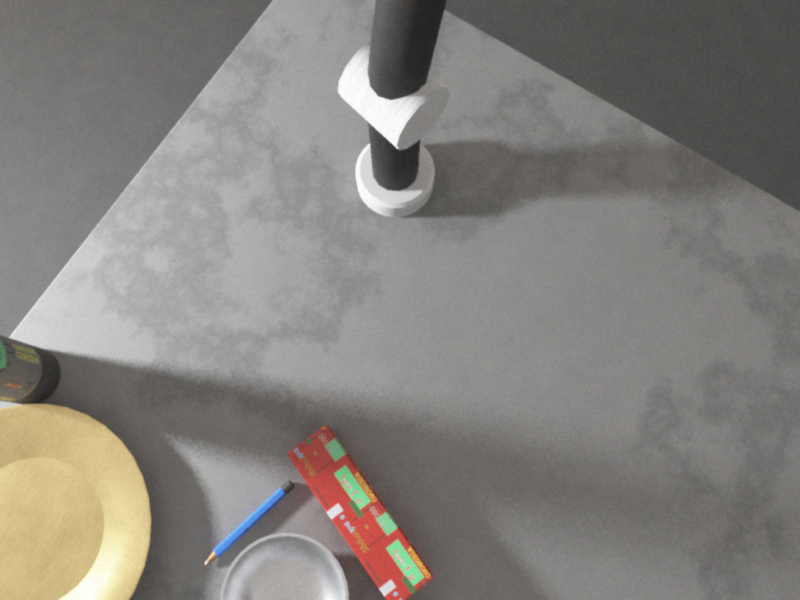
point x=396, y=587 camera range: 0.66 metres
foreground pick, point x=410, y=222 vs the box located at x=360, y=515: the box located at x=360, y=515
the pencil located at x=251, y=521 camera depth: 0.70 metres
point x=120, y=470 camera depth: 0.70 metres
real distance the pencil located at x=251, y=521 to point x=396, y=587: 0.16 metres
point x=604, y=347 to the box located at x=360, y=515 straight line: 0.31 metres
